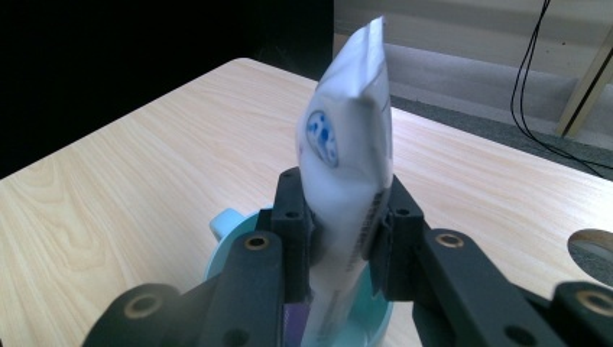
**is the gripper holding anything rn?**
Yes, it has a white packet with a blue logo between its jaws.

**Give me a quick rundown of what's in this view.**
A black two-jaw gripper is over a light wood-grain table, with a white packet with a blue logo between its jaws. A light blue cup with a handle sits below, with something purple partly visible inside. Dark cables hang in the background at the right, and there's a round hole in the tabletop near the right edge.

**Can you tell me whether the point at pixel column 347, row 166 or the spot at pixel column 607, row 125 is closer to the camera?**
point at pixel column 347, row 166

